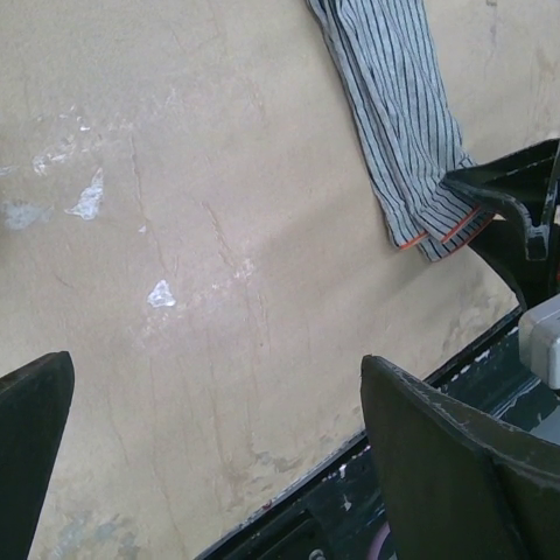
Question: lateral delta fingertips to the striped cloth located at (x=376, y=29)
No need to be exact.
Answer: right 96 mm

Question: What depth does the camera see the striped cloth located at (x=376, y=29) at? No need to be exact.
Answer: 327 mm

